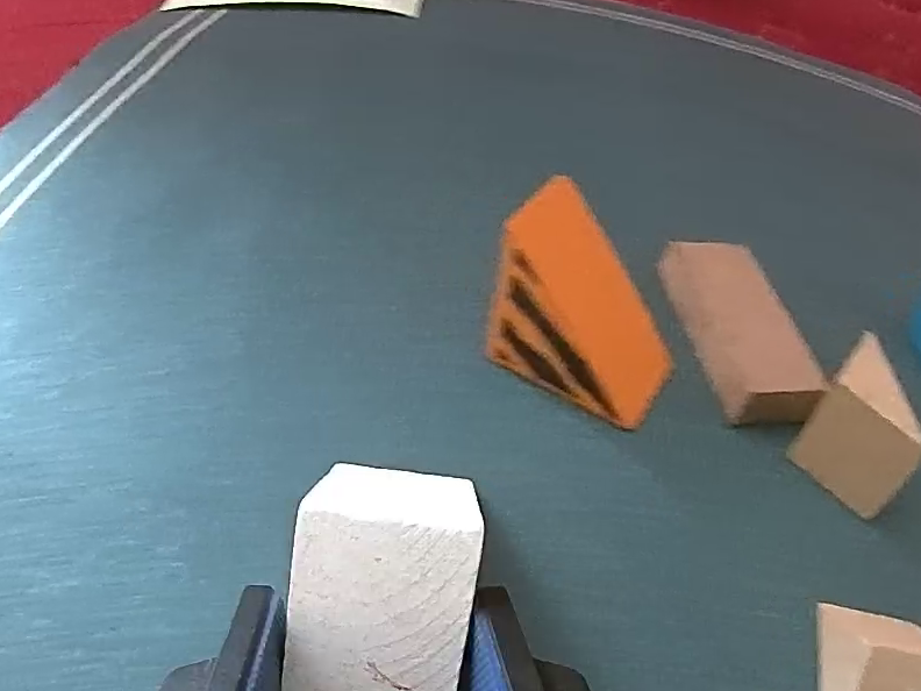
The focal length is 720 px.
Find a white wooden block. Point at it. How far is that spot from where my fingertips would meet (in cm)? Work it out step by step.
Where the fingertips would meet: pixel (378, 606), depth ≈ 13.1 cm
White wooden block: pixel (380, 617), depth ≈ 11.3 cm
Ahead = object depth − fingertip depth = 11.3 − 13.1 = -1.8 cm
Right of the fingertips ≈ 0.0 cm
Down from the fingertips ≈ -0.3 cm
Total distance = √(ahead² + right² + down²) = √((-1.8)² + 0.0² + (-0.3)²) = 1.8 cm
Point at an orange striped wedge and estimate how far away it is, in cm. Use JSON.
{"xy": [582, 303], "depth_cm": 15.7}
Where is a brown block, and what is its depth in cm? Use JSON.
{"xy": [739, 332], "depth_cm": 17.0}
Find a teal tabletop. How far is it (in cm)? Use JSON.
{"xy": [29, 361], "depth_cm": 17.2}
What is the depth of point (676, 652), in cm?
12.8
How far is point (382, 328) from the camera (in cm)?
18.4
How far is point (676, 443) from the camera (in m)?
0.163
